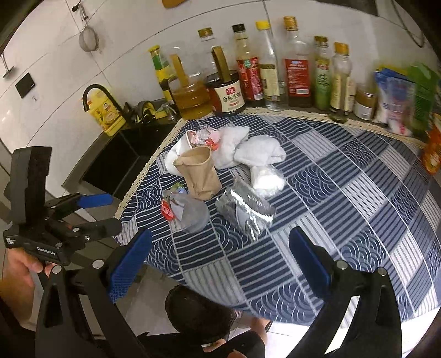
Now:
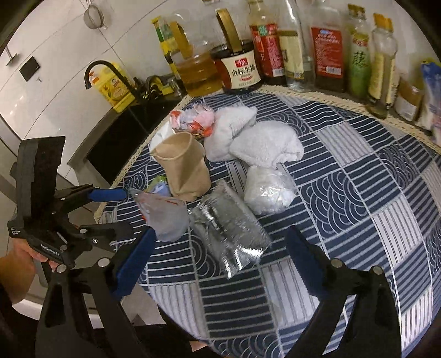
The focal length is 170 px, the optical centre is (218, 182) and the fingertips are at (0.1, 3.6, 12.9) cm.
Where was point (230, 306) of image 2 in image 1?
[256, 269]
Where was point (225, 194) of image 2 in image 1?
[242, 185]
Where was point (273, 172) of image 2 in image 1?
[269, 168]
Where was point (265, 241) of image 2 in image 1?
[274, 210]
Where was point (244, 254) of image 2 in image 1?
[262, 219]
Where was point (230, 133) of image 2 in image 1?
[233, 146]
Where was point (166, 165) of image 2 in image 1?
[196, 169]
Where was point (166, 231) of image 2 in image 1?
[195, 222]
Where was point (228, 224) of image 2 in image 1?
[249, 203]
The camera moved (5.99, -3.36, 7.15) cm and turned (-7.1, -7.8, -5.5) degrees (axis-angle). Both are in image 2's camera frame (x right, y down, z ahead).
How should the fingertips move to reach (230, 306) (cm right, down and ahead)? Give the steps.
In image 1: (256, 269)
Lens distortion: too large to triangulate
Depth by eye ≈ 14.6 cm
Right of the camera ≈ 1.2 cm
Down from the camera ≈ 13.4 cm
Offset = (right, down, depth) - fingertips = (1.2, 13.4, 14.6) - (0.1, 3.6, 12.9) = (1.1, 9.8, 1.7) cm
Would closing now pinch that exact spot? no
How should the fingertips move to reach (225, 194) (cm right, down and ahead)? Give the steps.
In image 1: (242, 185)
Lens distortion: small
Without the rotation = (242, 185) rotated by (7.1, 7.8, 5.5) degrees = (267, 167)
Shift in x = 267 - 225 = 42 px
Pixels from centre = 267 - 218 = 49 px
Depth = (focal length × move right - pixels from centre × move ahead) / shift = (170 × 5.99 - 49 × 7.15) / 42 = (1018.3 - 350.35) / 42 = 667.95 / 42 = 15.9 cm
Right of the camera = (x - centre x) × depth / focal length = (225 - 218) × 15.9 / 170 = 0.7 cm
Down from the camera = (y - centre y) × depth / focal length = (194 - 182) × 15.9 / 170 = 1.1 cm
Offset = (right, down, depth) - fingertips = (0.7, 1.1, 15.9) - (0.1, 3.6, 12.9) = (0.6, -2.5, 3.0) cm
Would closing now pinch that exact spot? no
